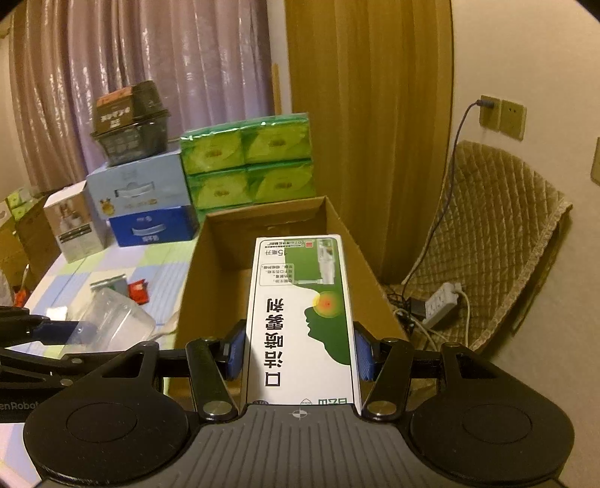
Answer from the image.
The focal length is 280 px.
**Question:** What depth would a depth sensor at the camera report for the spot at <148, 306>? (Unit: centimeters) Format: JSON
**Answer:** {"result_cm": 47.1}

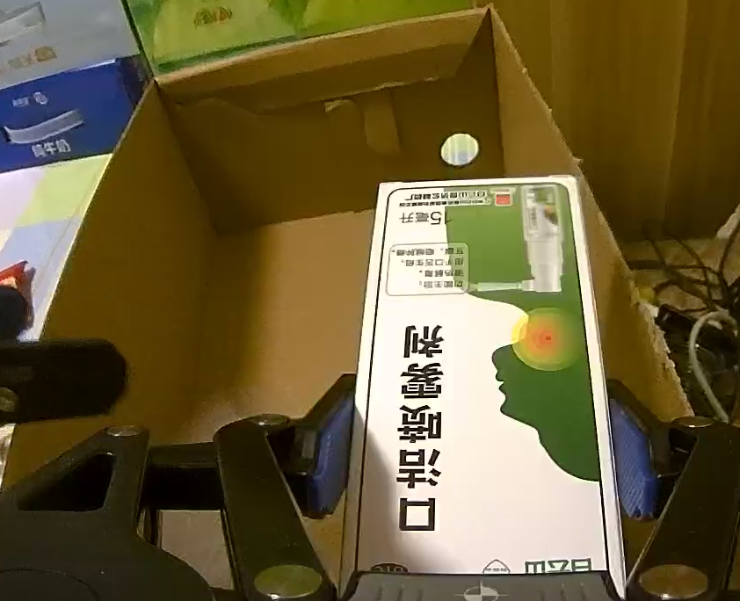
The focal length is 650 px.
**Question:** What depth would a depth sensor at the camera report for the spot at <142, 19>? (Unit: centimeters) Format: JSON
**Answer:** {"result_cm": 46.9}

